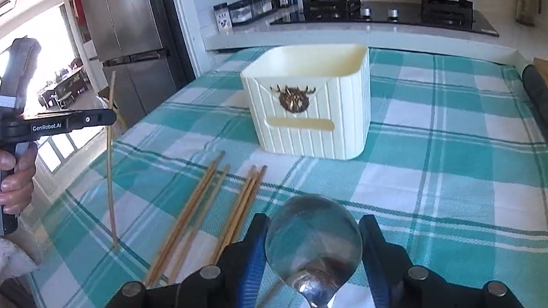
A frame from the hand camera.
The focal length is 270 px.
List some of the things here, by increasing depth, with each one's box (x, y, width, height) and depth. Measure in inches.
- wooden chopstick: [145, 151, 80, 137]; 10.0 in
- cream plastic box: [241, 44, 130, 116]; 12.8 in
- seasoning jar: [214, 3, 18, 31]; 34.8 in

